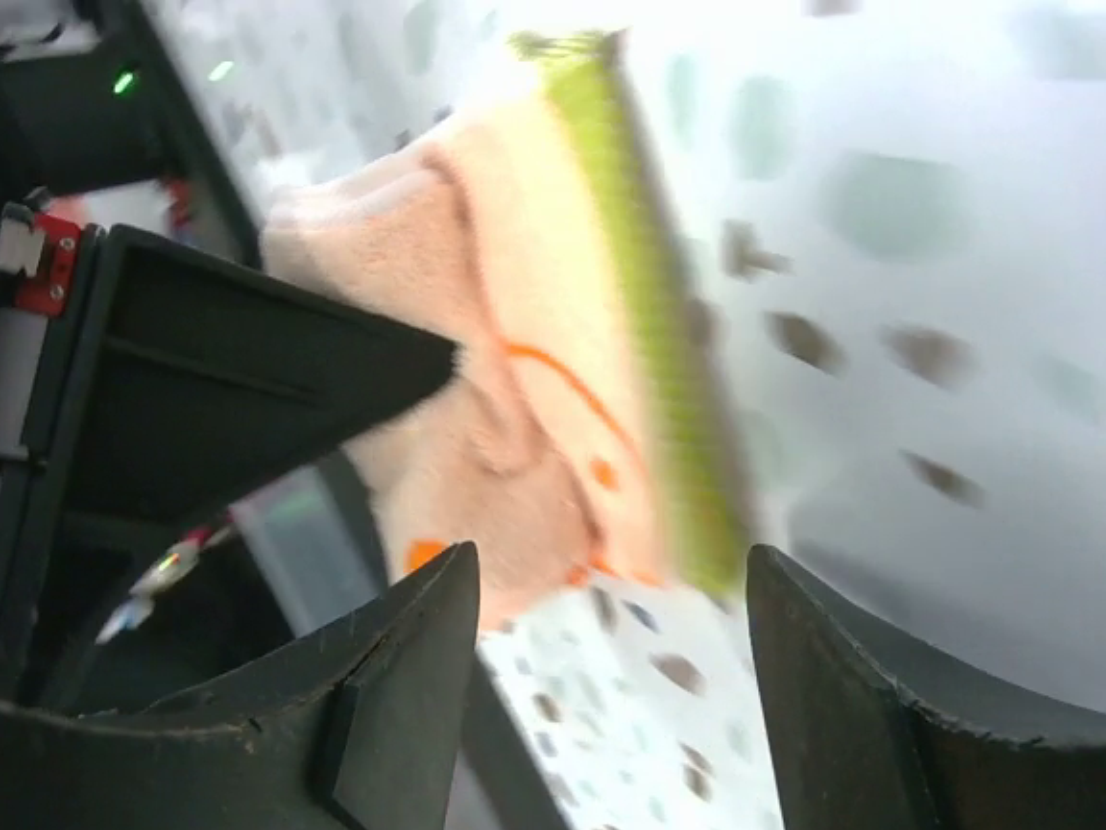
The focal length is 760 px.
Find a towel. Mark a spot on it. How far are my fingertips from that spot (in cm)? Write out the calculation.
Where the fingertips would meet: pixel (611, 564), depth ≈ 14.9 cm
Towel: pixel (477, 239), depth ≈ 18.3 cm
Forward = object depth − fingertip depth = 18.3 − 14.9 = 3.4 cm
Right of the fingertips ≈ -3.3 cm
Down from the fingertips ≈ -7.5 cm
Distance = √(forward² + right² + down²) = √(3.4² + (-3.3)² + (-7.5)²) = 8.9 cm
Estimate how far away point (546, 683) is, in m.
0.303
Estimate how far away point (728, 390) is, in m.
0.150
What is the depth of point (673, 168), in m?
0.137
